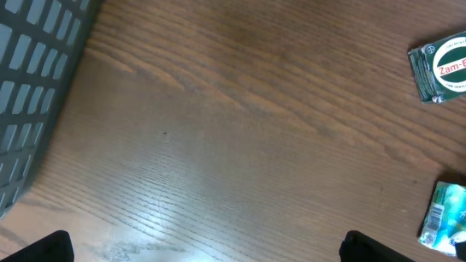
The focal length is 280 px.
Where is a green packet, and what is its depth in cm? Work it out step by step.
Pixel: (450, 221)
Edge pixels: (443, 252), (462, 185)
Size in pixels = √((462 - 443)² + (252 - 185)²) = 70 px
True size ≈ 7.8 cm
Depth = focal length · true size / size in pixels = 280 · 7.8 / 70 = 31.2 cm
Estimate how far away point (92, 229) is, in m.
0.339
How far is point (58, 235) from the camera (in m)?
0.089
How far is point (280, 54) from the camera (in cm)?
31.4
